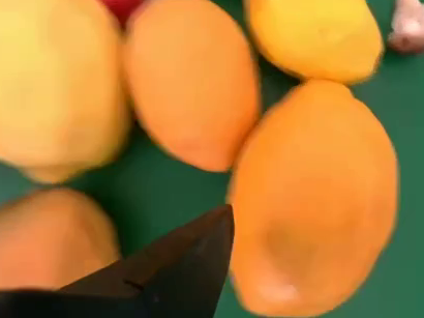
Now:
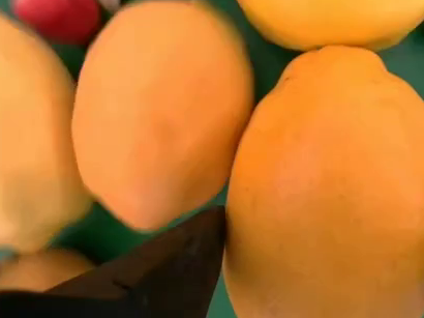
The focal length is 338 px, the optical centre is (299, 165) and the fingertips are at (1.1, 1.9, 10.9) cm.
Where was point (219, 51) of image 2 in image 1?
[240, 52]
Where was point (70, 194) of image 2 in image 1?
[106, 139]
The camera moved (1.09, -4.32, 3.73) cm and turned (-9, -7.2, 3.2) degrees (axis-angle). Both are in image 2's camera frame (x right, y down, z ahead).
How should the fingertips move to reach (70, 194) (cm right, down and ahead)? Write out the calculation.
Same point in image 1: (106, 139)
Lens distortion: small
Corrected for the turn = (106, 139) rotated by (9, 7.2, -3.2) degrees = (153, 97)
Parallax in y = 97 - 194 = -97 px
Pixels from centre = 97 - 165 = -68 px
Depth = (focal length × move down - pixels from centre × move ahead) / parallax = (338 × (-4.32) - (-68) × 3.73) / (-97) = (-1460.16 - (-253.64)) / (-97) = -1206.52 / (-97) = 12.4 cm
Right of the camera = (x - centre x) × depth / focal length = (70 - 299) × 12.4 / 338 = -8.4 cm
Down from the camera = (y - centre y) × depth / focal length = (194 - 165) × 12.4 / 338 = 1.1 cm
Offset = (right, down, depth) - fingertips = (-8.4, 1.1, 12.4) - (1.1, 1.9, 10.9) = (-9.5, -0.8, 1.5) cm
Between the fingers? no
